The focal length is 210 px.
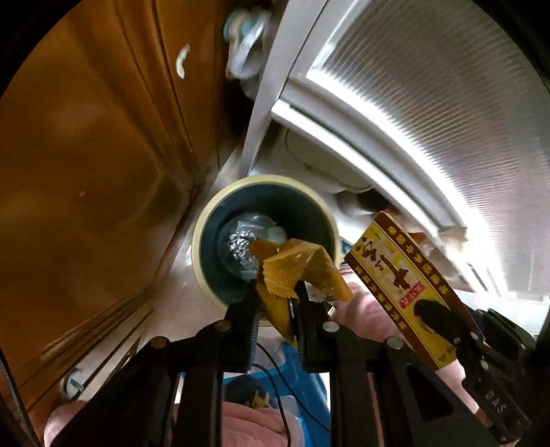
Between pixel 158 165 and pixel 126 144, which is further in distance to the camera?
pixel 158 165

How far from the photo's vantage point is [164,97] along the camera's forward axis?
11.4 centimetres

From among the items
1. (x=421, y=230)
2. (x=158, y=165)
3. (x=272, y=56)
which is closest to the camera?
(x=272, y=56)

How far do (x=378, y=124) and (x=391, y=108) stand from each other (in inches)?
0.65

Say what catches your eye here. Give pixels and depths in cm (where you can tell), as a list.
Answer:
- crumpled yellow wrapper (292, 265): 11.2 cm
- brown wooden cabinet (86, 154)
- crushed clear plastic bottle (240, 244)
- carton (405, 275)

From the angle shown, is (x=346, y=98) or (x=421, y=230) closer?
(x=346, y=98)

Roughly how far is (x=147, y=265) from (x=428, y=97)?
1.262 ft

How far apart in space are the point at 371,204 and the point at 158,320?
594 mm

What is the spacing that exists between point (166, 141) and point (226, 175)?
303 millimetres

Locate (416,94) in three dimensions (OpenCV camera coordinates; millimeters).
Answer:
(92, -90, 92)

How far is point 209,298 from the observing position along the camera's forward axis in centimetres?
28.7

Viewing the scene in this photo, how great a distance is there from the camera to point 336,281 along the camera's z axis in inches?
4.42

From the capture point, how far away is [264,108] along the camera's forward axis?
0.566 feet

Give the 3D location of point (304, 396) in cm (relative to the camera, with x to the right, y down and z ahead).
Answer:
(6.9, 37.4, 37.5)

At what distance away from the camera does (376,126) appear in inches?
5.06

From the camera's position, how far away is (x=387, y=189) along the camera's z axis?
18.2 centimetres

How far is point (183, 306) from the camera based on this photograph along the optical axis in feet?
1.619

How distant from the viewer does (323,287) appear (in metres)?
0.112
